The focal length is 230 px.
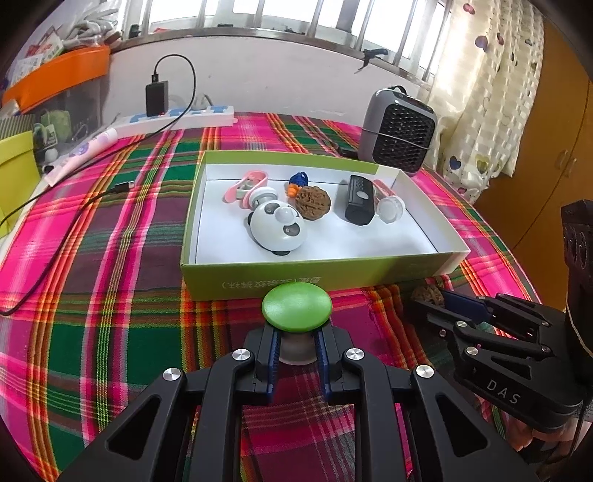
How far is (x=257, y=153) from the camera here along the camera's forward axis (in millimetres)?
213

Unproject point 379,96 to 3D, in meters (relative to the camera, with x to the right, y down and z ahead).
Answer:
(0.115, -0.215, 0.249)

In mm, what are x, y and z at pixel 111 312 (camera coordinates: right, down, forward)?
(-123, 40, 111)

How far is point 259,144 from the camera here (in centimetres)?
30.3

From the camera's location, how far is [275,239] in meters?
0.165

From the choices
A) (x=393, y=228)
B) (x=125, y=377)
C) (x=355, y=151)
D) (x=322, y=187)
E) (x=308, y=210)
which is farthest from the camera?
(x=355, y=151)

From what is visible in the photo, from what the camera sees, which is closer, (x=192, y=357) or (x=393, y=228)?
(x=192, y=357)

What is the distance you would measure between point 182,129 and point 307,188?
29.4 centimetres

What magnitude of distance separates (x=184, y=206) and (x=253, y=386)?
6.87 inches

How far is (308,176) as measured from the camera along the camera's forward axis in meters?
0.246

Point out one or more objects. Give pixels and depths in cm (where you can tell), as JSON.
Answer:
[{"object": "small blue-and-orange trinket", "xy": [297, 182], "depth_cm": 21.9}, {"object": "grey grilled fan heater", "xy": [398, 129], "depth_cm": 26.8}, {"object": "brown wrinkled walnut", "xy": [312, 202], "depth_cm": 19.3}, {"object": "white panda-faced toy", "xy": [276, 225], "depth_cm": 16.5}, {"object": "round green-capped knob", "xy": [297, 306], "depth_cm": 10.3}, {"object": "shallow green-and-white cardboard box", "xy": [315, 278]}]

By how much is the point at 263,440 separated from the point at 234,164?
0.755 ft

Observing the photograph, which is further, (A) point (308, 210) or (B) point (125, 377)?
(A) point (308, 210)

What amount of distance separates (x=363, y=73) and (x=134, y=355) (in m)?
0.726

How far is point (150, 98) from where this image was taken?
0.275 metres

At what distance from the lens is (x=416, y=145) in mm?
286

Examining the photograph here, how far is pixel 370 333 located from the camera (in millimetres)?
141

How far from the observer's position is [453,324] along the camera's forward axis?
11.3cm
